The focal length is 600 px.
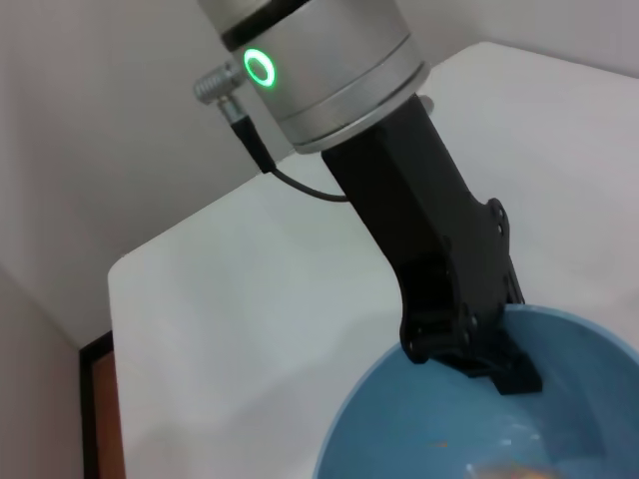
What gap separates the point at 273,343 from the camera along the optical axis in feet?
1.740

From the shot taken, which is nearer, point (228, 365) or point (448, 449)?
point (448, 449)

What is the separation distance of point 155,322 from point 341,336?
0.229m

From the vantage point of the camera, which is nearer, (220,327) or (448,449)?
(448,449)

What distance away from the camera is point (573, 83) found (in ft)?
2.076

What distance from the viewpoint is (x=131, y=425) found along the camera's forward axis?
0.529 m

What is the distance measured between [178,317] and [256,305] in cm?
9.4

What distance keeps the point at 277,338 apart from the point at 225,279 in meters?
0.130

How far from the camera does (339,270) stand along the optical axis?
1.867 feet

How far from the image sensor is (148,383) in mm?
562

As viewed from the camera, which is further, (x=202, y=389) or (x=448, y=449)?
(x=202, y=389)

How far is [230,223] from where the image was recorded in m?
0.722

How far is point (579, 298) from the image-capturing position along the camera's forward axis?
431mm

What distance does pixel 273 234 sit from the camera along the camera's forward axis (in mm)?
665

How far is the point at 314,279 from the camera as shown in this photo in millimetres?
574

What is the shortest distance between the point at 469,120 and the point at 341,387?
0.347m

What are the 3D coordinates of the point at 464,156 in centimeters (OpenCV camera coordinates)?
(14.1, -8.6, 61.6)

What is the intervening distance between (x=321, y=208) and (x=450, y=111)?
0.189m

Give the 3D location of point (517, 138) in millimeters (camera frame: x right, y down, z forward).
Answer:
(189, -101, 600)

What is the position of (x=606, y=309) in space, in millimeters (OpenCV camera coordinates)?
(190, 47, 414)

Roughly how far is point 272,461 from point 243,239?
0.971 feet
